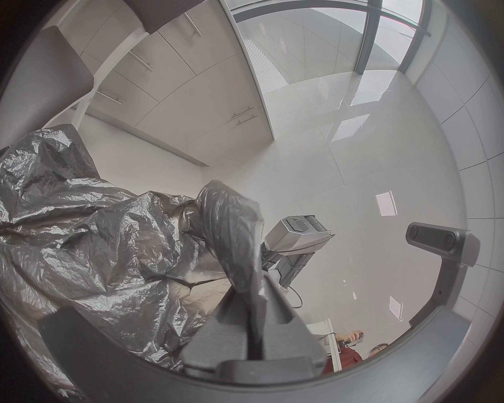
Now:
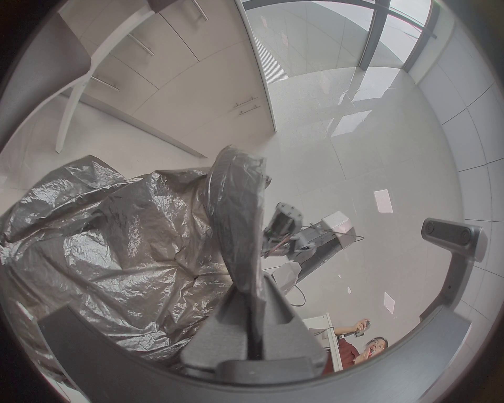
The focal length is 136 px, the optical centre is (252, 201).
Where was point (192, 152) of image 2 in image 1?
[194, 161]
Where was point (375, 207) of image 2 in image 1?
[377, 211]
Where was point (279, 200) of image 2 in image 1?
[279, 207]
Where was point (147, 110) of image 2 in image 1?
[149, 122]
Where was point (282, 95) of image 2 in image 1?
[280, 103]
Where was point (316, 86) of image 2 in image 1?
[313, 93]
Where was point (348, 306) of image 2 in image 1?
[351, 311]
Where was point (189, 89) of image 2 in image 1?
[188, 101]
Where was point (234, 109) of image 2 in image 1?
[232, 120]
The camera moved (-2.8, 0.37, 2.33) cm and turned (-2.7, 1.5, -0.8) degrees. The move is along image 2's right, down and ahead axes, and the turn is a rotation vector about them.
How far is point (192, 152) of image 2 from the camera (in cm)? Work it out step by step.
In image 1: (194, 161)
Lens distortion: small
With the camera's turn undone = (194, 161) rotated by (2.7, -1.5, 0.8) degrees = (189, 153)
Parallax in x = 189 - 192 = -3 px, too small to triangulate
Depth by eye ~ 115.4 cm
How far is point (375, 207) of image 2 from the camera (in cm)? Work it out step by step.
In image 1: (377, 211)
Lens distortion: too large to triangulate
Depth by eye ~ 88.1 cm
